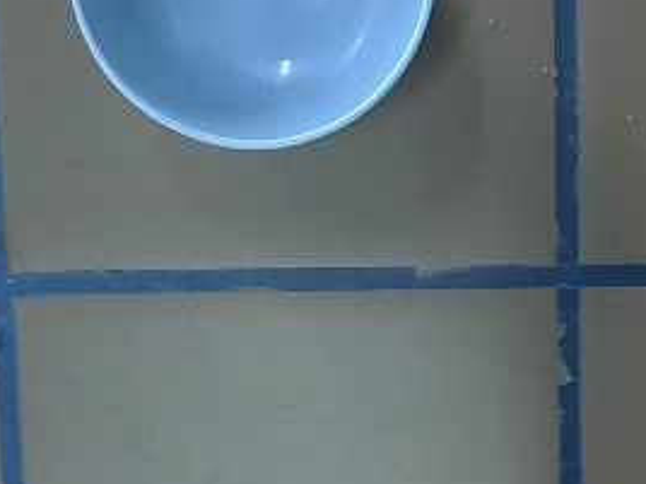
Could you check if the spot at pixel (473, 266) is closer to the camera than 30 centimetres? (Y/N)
N

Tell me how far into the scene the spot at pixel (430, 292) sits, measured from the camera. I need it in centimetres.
about 47.4 centimetres

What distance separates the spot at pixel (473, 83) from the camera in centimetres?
about 47.0 centimetres

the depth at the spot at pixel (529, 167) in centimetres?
about 46.7 centimetres

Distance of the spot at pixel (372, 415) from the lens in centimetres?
about 47.9 centimetres

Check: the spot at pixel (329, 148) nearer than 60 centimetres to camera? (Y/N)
Y

